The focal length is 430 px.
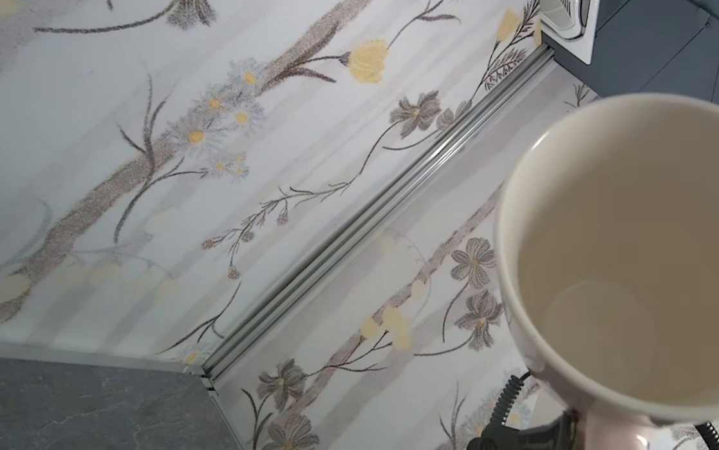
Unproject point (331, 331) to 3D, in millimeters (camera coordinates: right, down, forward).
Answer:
(-45, 195, 864)

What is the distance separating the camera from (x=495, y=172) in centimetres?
86.8

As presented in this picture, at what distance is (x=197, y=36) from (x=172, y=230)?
259 millimetres

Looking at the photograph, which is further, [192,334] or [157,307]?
[192,334]

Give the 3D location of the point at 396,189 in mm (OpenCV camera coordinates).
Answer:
(87, -69, 922)

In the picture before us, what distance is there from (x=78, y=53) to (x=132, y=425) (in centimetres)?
42.3

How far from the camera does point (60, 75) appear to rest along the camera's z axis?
50.0cm

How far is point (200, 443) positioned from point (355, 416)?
0.803 feet

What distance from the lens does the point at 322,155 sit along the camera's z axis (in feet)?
2.54

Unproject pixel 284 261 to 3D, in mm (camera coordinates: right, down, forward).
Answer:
(-132, 69, 888)

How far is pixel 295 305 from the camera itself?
2.975ft

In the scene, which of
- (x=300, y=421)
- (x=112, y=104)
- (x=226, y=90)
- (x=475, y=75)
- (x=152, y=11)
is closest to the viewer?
(x=152, y=11)

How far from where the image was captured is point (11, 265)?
0.58 metres

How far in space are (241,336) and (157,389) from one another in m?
0.20

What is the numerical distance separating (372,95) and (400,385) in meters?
0.48

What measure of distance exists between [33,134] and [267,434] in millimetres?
569

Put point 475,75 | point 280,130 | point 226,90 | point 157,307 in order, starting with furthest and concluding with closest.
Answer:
1. point 475,75
2. point 157,307
3. point 280,130
4. point 226,90

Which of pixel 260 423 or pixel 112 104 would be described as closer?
pixel 112 104

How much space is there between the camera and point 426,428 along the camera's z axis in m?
0.75

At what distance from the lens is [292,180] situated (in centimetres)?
77.0

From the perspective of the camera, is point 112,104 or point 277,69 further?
point 277,69

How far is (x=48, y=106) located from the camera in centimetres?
51.0

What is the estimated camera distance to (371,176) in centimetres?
89.3
